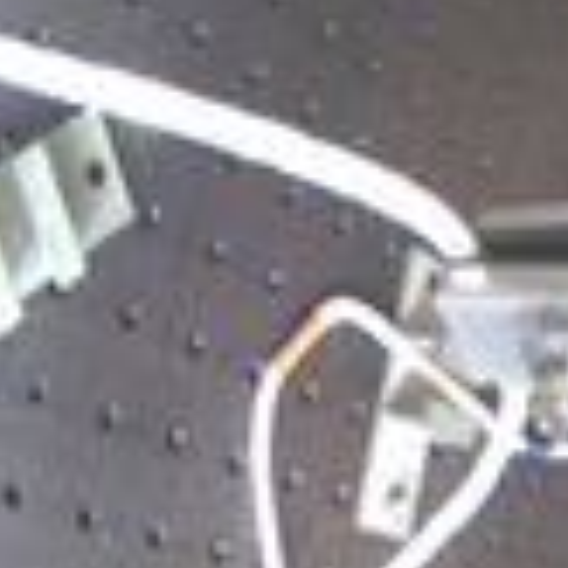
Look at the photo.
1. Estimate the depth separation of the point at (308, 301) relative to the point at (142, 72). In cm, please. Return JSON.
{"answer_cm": 4.0}
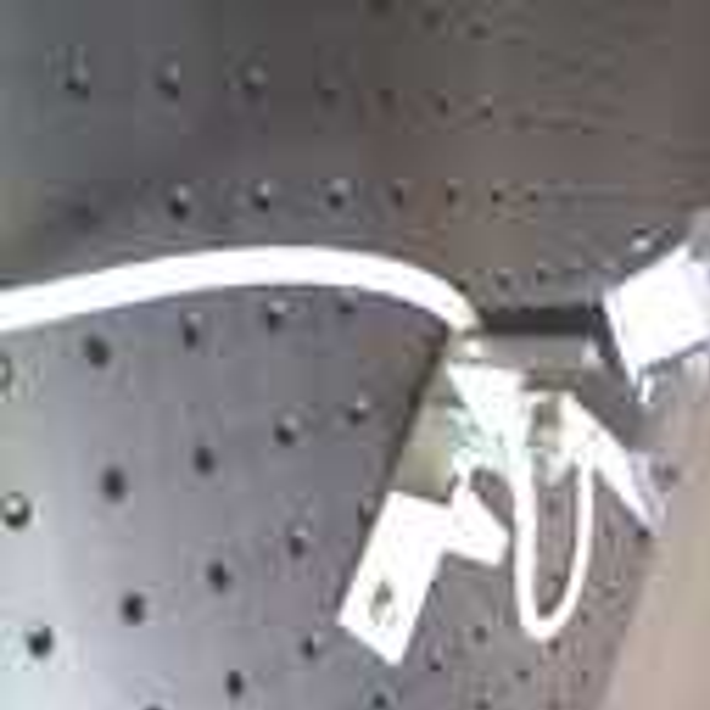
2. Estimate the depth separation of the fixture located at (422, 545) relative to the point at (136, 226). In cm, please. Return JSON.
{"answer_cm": 5.4}
